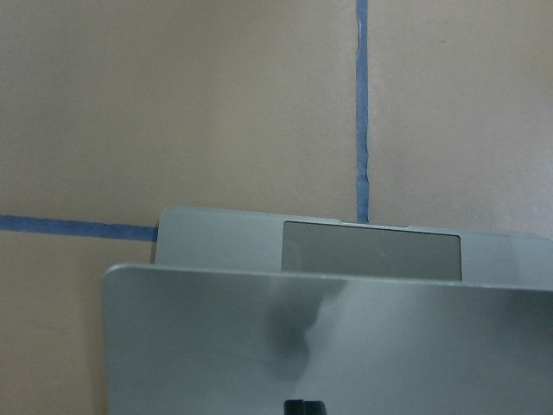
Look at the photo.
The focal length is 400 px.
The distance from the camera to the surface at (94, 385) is 25.2 centimetres.
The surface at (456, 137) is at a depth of 33.2 centimetres.
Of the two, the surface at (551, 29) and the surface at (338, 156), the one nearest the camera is the surface at (338, 156).
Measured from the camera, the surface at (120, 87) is 29.5 centimetres away.
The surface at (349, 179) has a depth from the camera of 30.9 centimetres.
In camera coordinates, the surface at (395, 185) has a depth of 31.4 centimetres.
